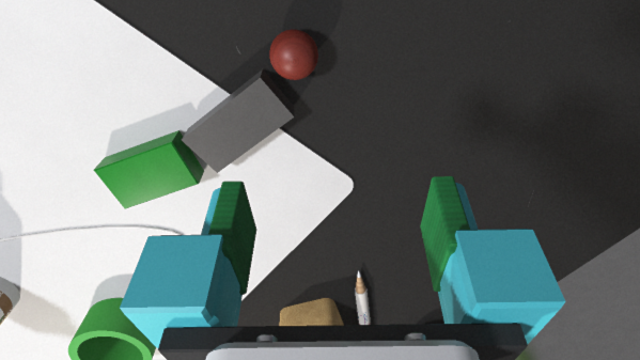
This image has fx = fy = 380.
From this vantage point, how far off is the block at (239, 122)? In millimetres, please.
It's about 346 millimetres away.

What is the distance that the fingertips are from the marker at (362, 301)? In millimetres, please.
Around 407 millimetres to the marker at (362, 301).

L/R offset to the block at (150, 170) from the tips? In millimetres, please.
My estimate is 174 millimetres left.

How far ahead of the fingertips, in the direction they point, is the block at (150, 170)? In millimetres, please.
173 millimetres ahead.

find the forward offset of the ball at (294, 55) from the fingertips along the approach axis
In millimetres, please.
Around 198 millimetres forward.

